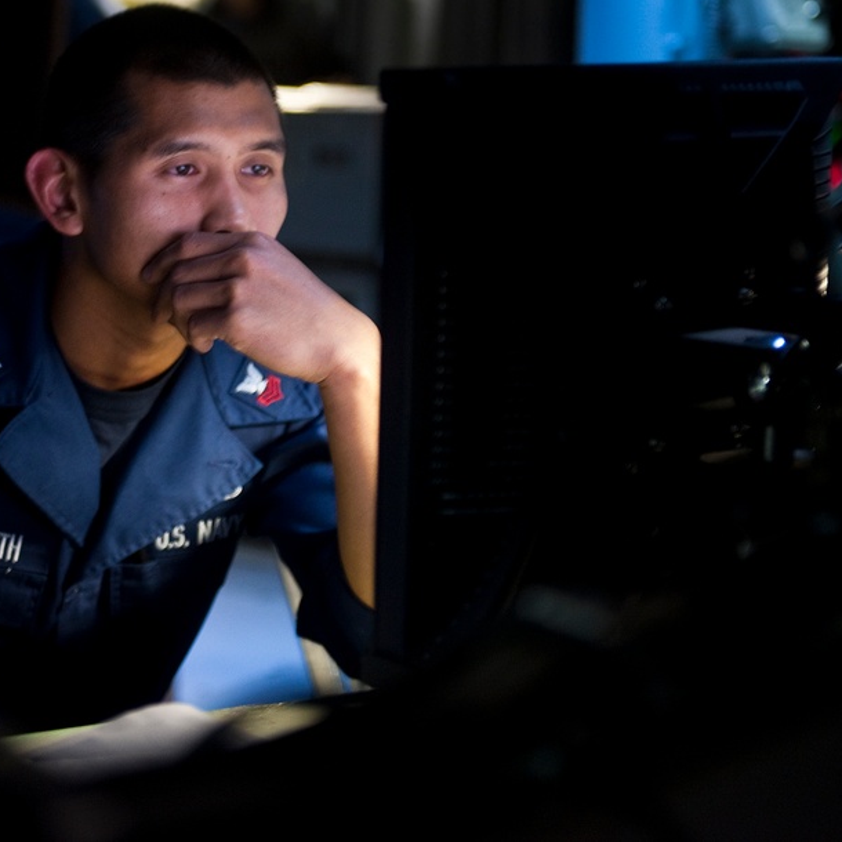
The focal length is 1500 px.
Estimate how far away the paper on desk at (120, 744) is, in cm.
94.1
